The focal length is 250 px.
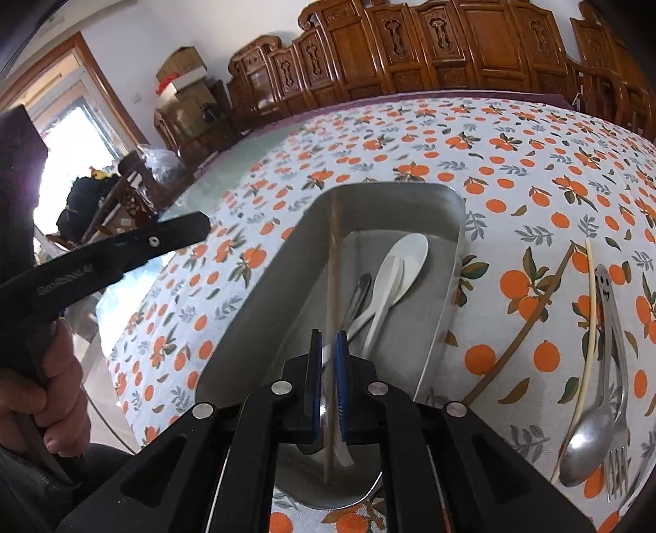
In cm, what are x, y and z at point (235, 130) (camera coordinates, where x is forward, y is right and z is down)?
(165.7, -71.8, -115.6)

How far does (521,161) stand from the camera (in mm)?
219

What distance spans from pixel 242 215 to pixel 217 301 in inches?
6.65

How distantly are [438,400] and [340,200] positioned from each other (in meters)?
0.177

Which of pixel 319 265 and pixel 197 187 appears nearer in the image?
pixel 319 265

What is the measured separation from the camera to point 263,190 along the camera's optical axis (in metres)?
0.416

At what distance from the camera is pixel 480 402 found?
0.379 feet

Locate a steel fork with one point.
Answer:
[617, 451]

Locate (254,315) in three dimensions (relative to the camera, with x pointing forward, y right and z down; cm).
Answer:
(16.9, -5.0, 2.6)

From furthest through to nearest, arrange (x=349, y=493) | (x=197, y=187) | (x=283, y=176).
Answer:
(x=197, y=187), (x=283, y=176), (x=349, y=493)

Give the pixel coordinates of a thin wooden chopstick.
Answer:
[333,262]

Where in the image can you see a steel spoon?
(586, 447)

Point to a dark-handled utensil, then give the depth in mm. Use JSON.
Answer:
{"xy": [358, 295], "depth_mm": 196}

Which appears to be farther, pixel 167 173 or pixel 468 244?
pixel 167 173

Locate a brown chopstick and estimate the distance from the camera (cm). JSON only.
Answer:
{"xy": [529, 323], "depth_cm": 12.7}

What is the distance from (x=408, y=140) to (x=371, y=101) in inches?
35.13

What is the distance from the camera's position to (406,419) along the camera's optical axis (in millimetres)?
64

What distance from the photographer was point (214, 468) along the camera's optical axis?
5.3cm

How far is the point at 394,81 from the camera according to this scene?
0.923 metres

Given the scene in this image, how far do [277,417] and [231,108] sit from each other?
2149 mm

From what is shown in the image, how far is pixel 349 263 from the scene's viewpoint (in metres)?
0.222

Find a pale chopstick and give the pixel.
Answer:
(592, 321)

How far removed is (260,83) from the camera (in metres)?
1.295
